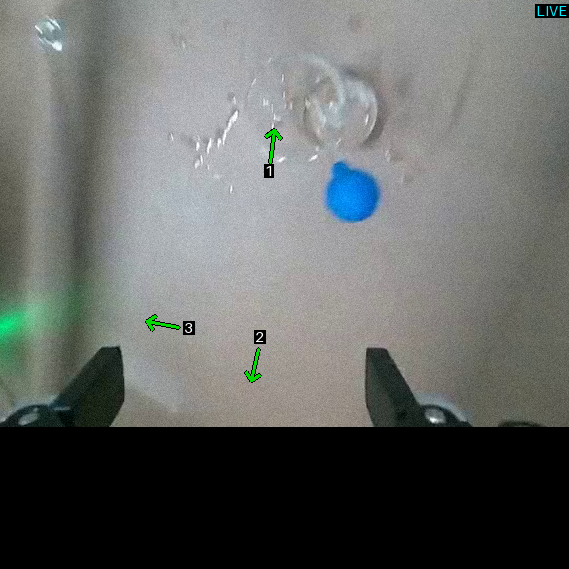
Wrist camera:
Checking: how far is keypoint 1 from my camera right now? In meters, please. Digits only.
0.491
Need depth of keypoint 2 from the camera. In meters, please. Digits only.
0.572
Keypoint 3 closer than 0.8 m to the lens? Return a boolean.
true
